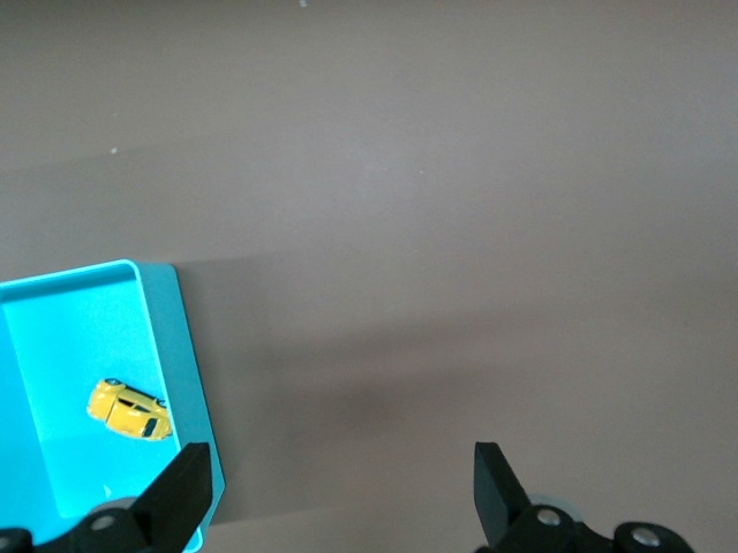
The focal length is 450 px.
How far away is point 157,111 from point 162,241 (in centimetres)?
15.2

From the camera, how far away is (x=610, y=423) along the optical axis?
563 mm

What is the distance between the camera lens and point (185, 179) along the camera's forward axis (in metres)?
0.529

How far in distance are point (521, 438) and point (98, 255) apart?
0.573 m

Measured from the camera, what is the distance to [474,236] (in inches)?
21.10

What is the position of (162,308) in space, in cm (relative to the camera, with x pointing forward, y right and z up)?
(48.4, -22.9, -2.9)

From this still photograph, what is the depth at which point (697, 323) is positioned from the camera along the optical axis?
1.794ft

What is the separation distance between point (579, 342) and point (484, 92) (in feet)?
1.058

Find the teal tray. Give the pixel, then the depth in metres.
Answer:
(183,380), 0.505 metres

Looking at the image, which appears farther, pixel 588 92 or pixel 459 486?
pixel 459 486

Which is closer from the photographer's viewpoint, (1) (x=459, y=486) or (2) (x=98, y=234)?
(2) (x=98, y=234)

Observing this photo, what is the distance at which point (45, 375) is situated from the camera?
55.8 centimetres

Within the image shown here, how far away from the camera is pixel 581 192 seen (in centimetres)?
52.9

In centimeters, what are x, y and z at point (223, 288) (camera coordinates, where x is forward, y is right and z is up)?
(54.5, -18.2, -0.9)

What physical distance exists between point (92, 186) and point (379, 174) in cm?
34.4

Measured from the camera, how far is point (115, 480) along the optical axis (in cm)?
57.6

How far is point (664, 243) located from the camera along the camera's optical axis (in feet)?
1.758
